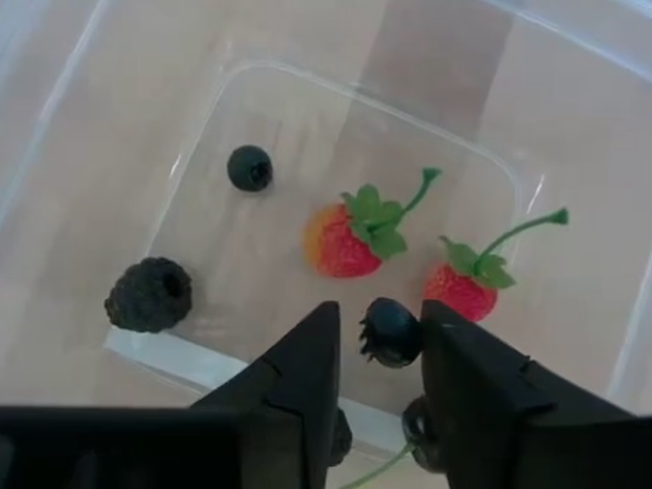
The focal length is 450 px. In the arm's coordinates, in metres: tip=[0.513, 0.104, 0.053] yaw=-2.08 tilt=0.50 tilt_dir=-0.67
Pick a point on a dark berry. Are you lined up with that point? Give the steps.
Dark berry: pixel (150, 298)
Where the gripper would land: (380, 321)
Offset right in the picture: about -0.068 m
Offset up in the picture: about 0.005 m
Picture right, in the arm's axes = (cos(yaw), sin(yaw)) = (cos(-2.08), sin(-2.08)) = (-0.487, -0.873)
Picture up, in the arm's axes = (-sin(yaw), cos(yaw)) = (0.873, -0.487)
Move = offset right * picture right + offset up * picture up = -0.068 * (-0.487, -0.873) + 0.005 * (0.873, -0.487) = (0.037, 0.057) m
Goal = tip + move = (0.513, 0.104) + (0.037, 0.057) = (0.550, 0.161) m
Length of the move = sqrt(0.037^2 + 0.057^2) = 0.068 m
Lined up (within 0.02 m)? 0.068 >= 0.02, so no
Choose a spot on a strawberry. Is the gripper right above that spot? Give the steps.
Strawberry: pixel (352, 236)
Where the gripper would land: (380, 321)
Offset right in the picture: about -0.003 m
Offset up in the picture: about 0.027 m
Picture right, in the arm's axes = (cos(yaw), sin(yaw)) = (cos(-2.08), sin(-2.08)) = (-0.487, -0.873)
Picture up, in the arm's axes = (-sin(yaw), cos(yaw)) = (0.873, -0.487)
Move = offset right * picture right + offset up * picture up = -0.003 * (-0.487, -0.873) + 0.027 * (0.873, -0.487) = (0.025, -0.011) m
Goal = tip + move = (0.513, 0.104) + (0.025, -0.011) = (0.538, 0.093) m
Length of the move = sqrt(0.025^2 + (-0.011)^2) = 0.027 m
Lined up (within 0.02 m)? 0.027 >= 0.02, so no
